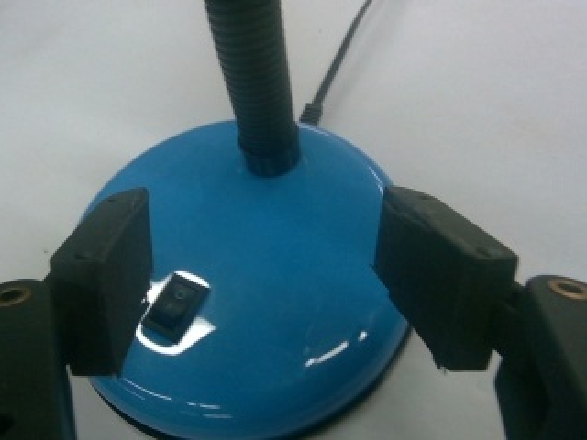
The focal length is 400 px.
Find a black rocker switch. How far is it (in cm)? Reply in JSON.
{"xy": [175, 305], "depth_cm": 13.3}
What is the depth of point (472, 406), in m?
0.124
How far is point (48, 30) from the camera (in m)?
0.335
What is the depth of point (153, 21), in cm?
31.0
